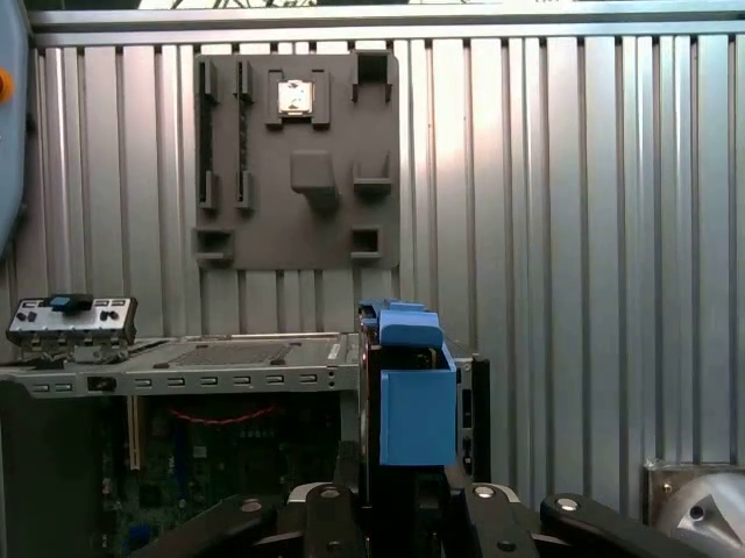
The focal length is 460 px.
the grey slotted plastic plate physical width - 19.9 centimeters
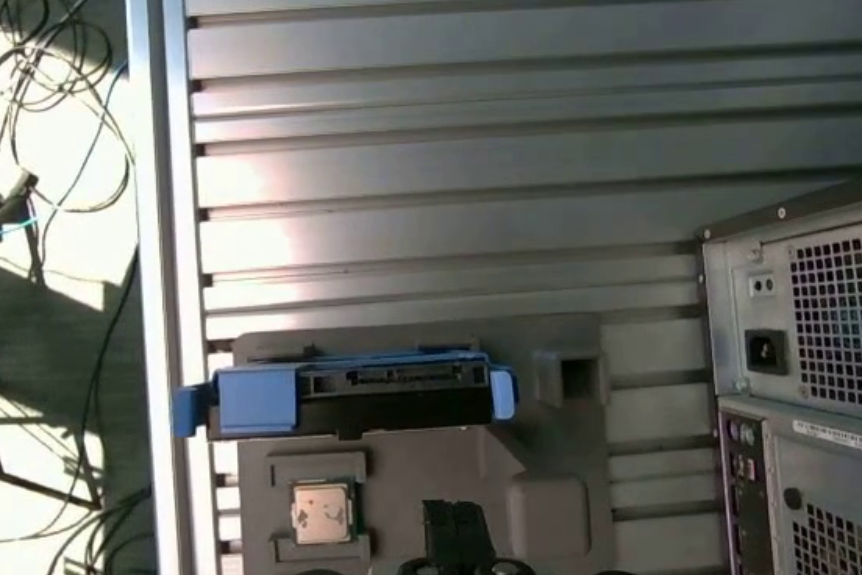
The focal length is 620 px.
the small square chip physical width - 3.6 centimeters
